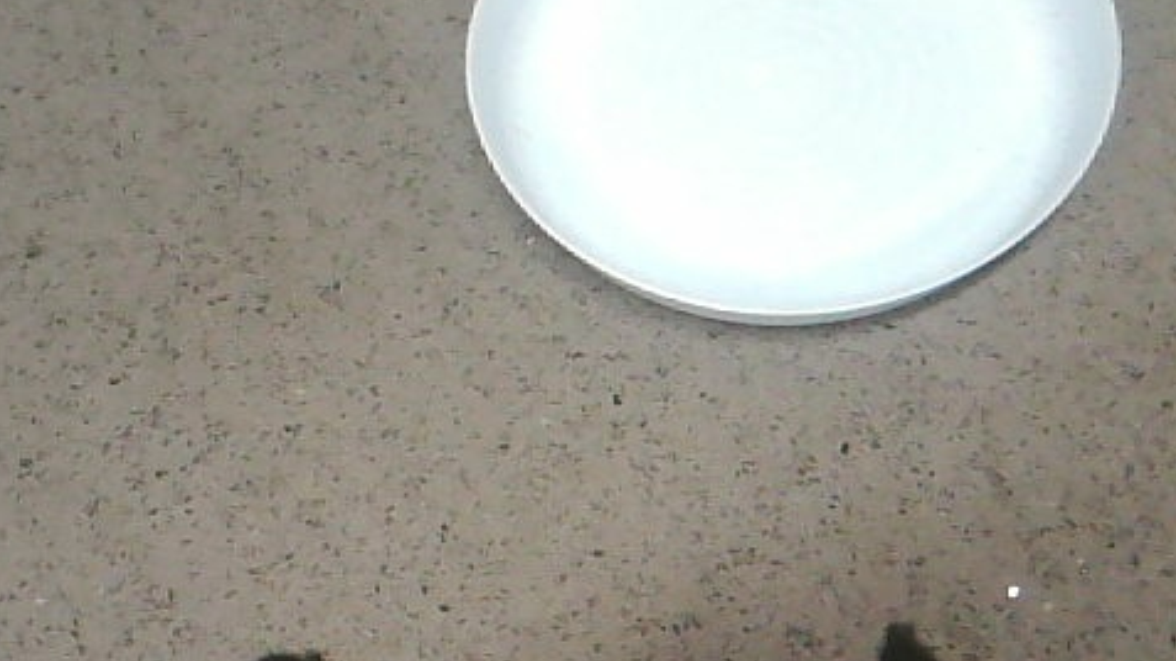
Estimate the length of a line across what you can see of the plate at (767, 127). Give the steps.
Real size ≈ 17.4 cm
Edges: (477, 128), (1105, 128)
Size in pixels = 1105 - 477 = 628 px
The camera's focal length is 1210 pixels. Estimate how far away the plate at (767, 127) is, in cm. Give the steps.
Distance from the camera = focal length × real size / size in pixels = 1210 × 17.4 / 628 = 33.5 cm
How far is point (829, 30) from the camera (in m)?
0.37
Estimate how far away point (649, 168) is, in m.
0.35
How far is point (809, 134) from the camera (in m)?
0.35
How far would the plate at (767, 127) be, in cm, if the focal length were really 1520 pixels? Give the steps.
Distance from the camera = focal length × real size / size in pixels = 1520 × 17.4 / 628 = 42.1 cm
